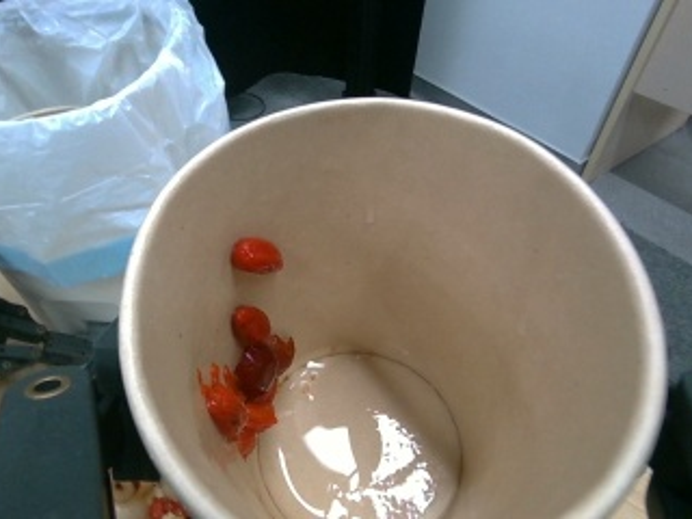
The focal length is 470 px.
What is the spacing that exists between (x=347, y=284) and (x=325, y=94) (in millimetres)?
1826

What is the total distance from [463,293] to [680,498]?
6.1 centimetres

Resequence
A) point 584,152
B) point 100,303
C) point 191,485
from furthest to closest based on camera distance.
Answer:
point 584,152 > point 100,303 > point 191,485

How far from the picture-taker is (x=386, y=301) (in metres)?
0.149

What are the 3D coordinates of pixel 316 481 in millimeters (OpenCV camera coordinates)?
(-8, 62, 131)

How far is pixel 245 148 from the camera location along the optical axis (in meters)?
0.089

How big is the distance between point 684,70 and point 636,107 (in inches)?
8.03

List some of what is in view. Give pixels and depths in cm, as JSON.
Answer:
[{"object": "bin", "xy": [18, 139], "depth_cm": 24.2}]

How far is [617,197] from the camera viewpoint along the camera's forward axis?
4.980 ft

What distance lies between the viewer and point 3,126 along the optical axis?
240 millimetres

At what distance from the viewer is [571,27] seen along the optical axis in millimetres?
1367

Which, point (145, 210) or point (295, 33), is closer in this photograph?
point (145, 210)

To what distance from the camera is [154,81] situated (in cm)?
28.2

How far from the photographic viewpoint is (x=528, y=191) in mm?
91

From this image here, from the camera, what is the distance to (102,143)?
0.262 m

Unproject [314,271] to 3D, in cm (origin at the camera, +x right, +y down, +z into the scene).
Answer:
(-0.9, 0.3, 13.6)

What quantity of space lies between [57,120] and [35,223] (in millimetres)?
69

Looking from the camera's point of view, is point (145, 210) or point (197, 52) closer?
point (145, 210)
